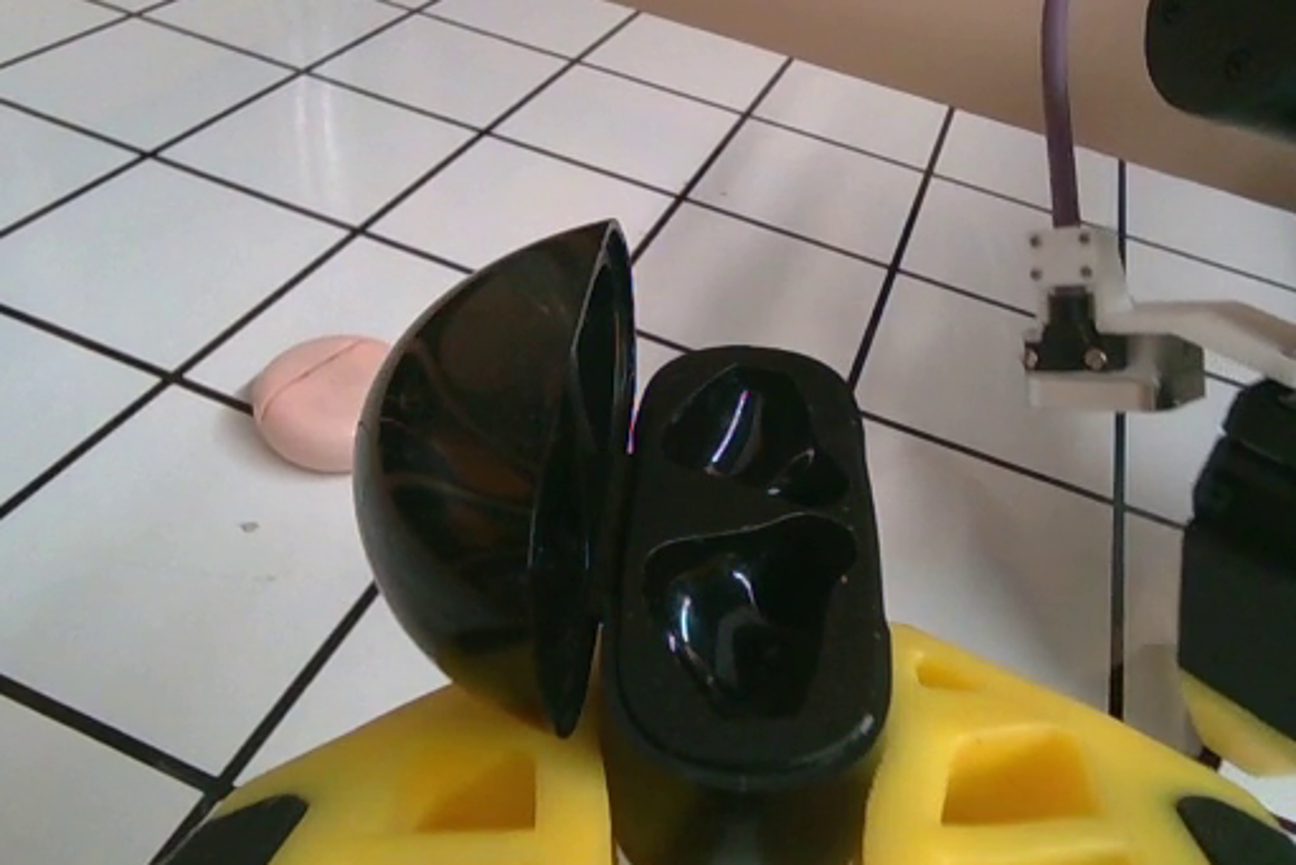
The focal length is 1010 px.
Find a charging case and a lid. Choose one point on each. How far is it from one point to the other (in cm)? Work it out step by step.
Charging case: at (749, 663), depth ≈ 7.0 cm
Lid: at (495, 475), depth ≈ 6.6 cm
Gap across the image ≈ 2.2 cm
Depth gap = 7.0 − 6.6 = 0.4 cm
Straight-line distance = √(gap across the image² + depth gap²) = √(2.2² + 0.4²) = 2.2 cm
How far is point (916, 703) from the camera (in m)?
0.07
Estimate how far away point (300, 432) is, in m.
0.29
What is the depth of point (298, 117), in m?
0.45
